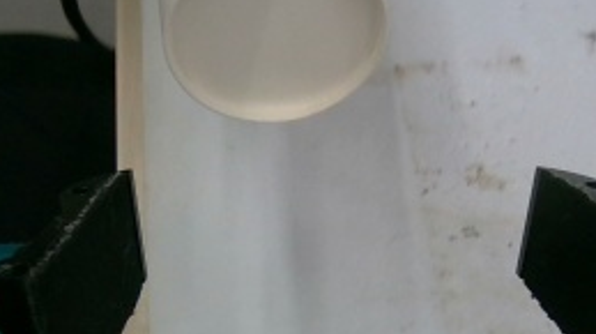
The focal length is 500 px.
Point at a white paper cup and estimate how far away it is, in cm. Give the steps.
Pixel: (272, 12)
Edges: (164, 35), (385, 35)
Span in the image = 385 - 164 = 221 px
Real span: about 5.3 cm
Distance from the camera = focal length * real span / span in the image = 500 * 5.3 / 221 = 12.0 cm
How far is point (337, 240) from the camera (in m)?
0.25
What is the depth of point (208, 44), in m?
0.12
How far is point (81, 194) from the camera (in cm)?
9.1
